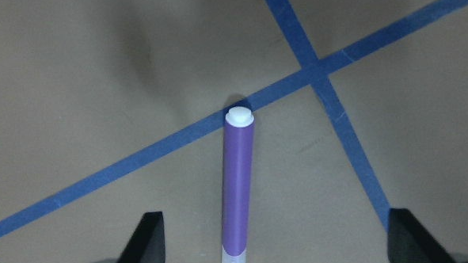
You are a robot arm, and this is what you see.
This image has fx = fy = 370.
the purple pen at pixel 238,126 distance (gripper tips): 5.1 centimetres
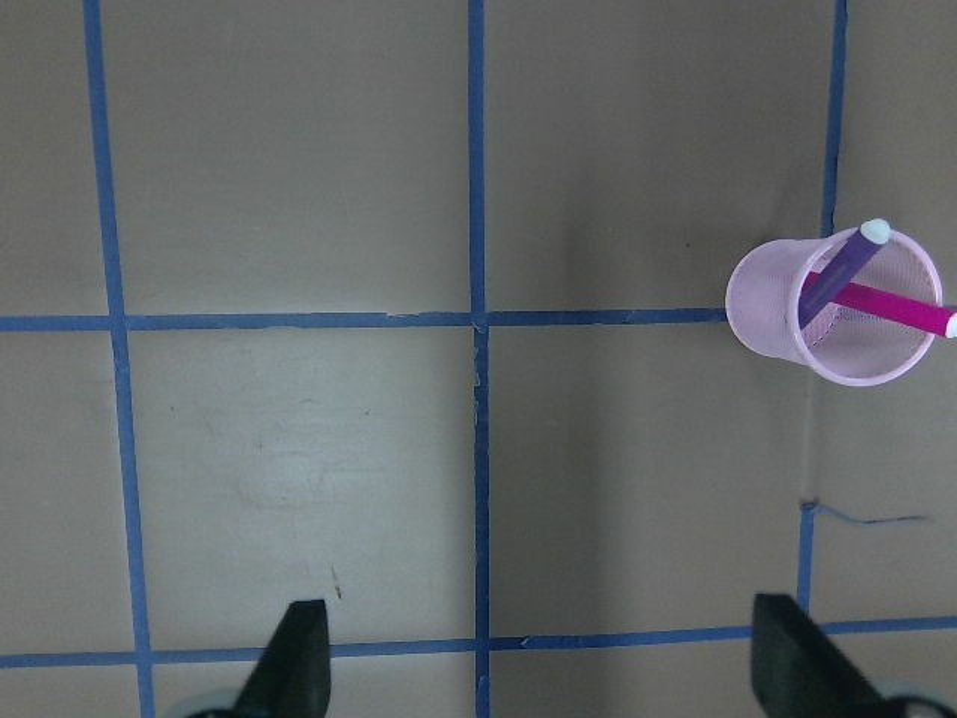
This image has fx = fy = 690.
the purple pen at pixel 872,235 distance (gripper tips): 31.0 centimetres
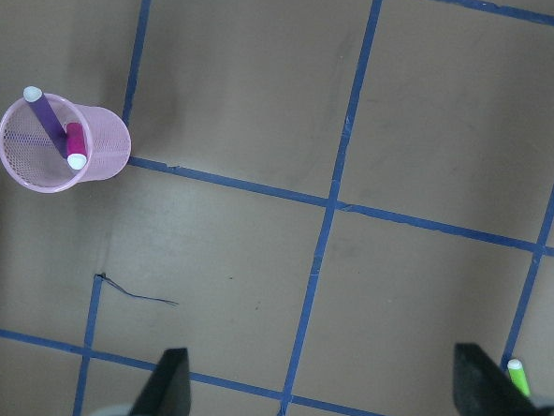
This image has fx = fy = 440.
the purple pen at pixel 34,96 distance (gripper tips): 34.4 centimetres
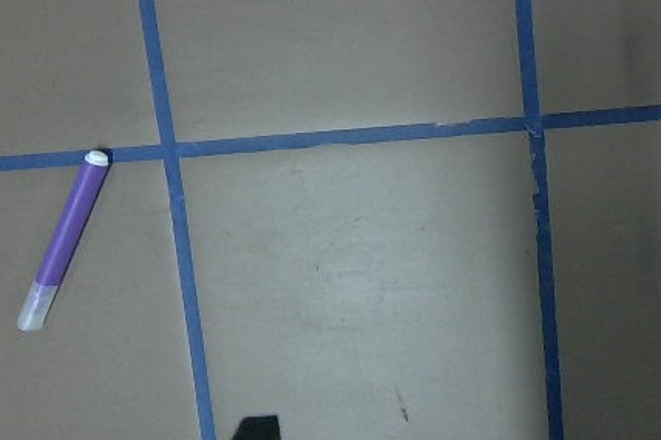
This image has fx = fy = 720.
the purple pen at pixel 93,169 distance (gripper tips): 38.9 centimetres
